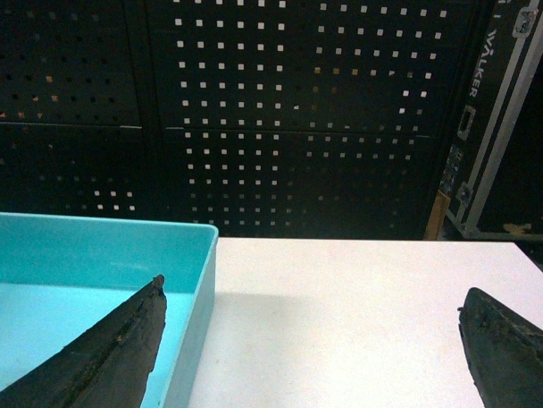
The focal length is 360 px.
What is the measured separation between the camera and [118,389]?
7.7 cm

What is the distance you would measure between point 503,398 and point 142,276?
16.07 inches

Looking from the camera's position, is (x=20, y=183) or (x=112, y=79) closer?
(x=112, y=79)

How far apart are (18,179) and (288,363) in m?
0.762

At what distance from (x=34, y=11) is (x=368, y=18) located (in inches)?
23.31

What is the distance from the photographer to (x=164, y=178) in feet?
2.640

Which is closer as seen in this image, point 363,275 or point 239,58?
point 363,275

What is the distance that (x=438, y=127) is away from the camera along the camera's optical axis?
75.6 centimetres

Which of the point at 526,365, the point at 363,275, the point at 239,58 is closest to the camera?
the point at 526,365

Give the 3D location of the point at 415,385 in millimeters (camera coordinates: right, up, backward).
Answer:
(145, -183, -349)

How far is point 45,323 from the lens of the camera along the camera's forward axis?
39.8cm

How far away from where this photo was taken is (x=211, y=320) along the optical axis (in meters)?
0.412

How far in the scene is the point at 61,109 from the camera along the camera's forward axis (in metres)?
0.730

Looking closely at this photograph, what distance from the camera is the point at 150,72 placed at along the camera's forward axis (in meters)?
0.693

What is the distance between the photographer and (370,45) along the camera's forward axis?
673 mm

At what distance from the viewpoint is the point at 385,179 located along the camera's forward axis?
814mm

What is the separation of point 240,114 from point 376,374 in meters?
0.547

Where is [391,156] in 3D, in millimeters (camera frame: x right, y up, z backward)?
(267, 106, -788)

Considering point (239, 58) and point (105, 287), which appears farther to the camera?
point (239, 58)

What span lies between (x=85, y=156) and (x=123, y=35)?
270 millimetres

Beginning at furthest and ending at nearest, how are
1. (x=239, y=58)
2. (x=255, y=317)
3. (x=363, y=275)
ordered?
(x=239, y=58), (x=363, y=275), (x=255, y=317)

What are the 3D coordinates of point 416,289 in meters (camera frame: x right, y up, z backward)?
(0.194, -0.114, -0.466)

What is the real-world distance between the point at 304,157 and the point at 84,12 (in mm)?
490
